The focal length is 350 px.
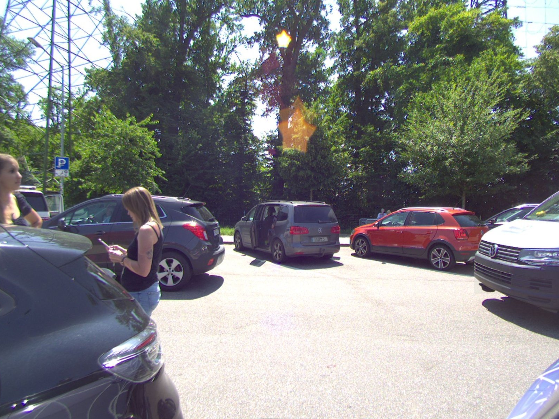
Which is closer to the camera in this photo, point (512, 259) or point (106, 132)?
point (512, 259)

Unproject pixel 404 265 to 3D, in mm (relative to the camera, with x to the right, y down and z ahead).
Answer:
(3155, 1354, 8887)

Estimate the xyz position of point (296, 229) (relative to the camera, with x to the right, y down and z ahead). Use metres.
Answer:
(0.41, 0.48, 8.79)

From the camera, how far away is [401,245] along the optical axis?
365 inches

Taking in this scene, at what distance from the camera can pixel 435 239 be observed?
851 centimetres

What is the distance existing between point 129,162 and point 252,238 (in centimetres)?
1116

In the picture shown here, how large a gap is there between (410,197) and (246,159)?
1227 centimetres

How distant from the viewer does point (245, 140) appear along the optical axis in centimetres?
2608

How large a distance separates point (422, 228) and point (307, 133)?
1116 cm

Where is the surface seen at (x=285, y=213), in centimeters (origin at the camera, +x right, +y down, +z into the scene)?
(16, 10, 956)

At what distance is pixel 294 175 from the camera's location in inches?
753

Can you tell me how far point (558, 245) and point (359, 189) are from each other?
68.9ft

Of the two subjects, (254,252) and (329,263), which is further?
(254,252)

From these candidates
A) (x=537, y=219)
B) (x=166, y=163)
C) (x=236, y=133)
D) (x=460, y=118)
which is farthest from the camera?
(x=166, y=163)

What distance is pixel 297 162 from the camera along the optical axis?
58.9 feet

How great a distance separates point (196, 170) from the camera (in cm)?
2677

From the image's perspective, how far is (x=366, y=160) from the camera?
24859 millimetres

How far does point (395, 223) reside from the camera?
32.3 ft

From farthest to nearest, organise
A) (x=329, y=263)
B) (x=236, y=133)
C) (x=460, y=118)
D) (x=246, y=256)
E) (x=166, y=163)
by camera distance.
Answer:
(x=166, y=163) > (x=236, y=133) > (x=460, y=118) > (x=246, y=256) > (x=329, y=263)

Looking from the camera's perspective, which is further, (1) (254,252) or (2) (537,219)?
(1) (254,252)

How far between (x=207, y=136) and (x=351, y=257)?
2286 centimetres

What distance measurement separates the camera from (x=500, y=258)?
5.02 meters

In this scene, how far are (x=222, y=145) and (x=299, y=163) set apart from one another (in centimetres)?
1291
